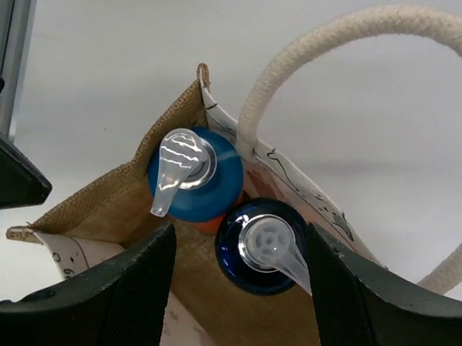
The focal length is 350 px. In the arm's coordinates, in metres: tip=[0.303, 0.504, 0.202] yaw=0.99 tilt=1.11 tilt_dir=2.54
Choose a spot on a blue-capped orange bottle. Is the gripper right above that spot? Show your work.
Blue-capped orange bottle: at (195, 168)
Going straight down, the gripper lands at: (237, 237)
Offset right in the image ~ -0.019 m
Offset up in the image ~ 0.029 m
Image right, in the arm's axes = (cos(yaw), sin(yaw)) = (cos(0.99), sin(0.99)) = (0.549, 0.836)
Image up, in the arm's axes = (-sin(yaw), cos(yaw)) = (-0.836, 0.549)
Move = offset right * image right + offset up * image up = -0.019 * (0.549, 0.836) + 0.029 * (-0.836, 0.549) = (-0.035, 0.000) m
Target = tip + move = (0.303, 0.504) + (-0.035, 0.000) = (0.268, 0.504) m
Length of the move = sqrt((-0.035)**2 + 0.000**2) = 0.035 m
Lined up (within 0.02 m)? 0.035 >= 0.02, so no
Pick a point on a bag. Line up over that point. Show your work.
Bag: at (267, 333)
Going straight down, the gripper lands at: (237, 237)
Offset right in the image ~ 0.032 m
Offset up in the image ~ -0.071 m
Image right, in the arm's axes = (cos(yaw), sin(yaw)) = (cos(0.99), sin(0.99)) = (0.549, 0.836)
Image up, in the arm's axes = (-sin(yaw), cos(yaw)) = (-0.836, 0.549)
Move = offset right * image right + offset up * image up = 0.032 * (0.549, 0.836) + (-0.071) * (-0.836, 0.549) = (0.077, -0.012) m
Target = tip + move = (0.303, 0.504) + (0.077, -0.012) = (0.380, 0.492) m
Length of the move = sqrt(0.077**2 + (-0.012)**2) = 0.078 m
Already lined up (within 0.02 m)? 0.078 >= 0.02, so no
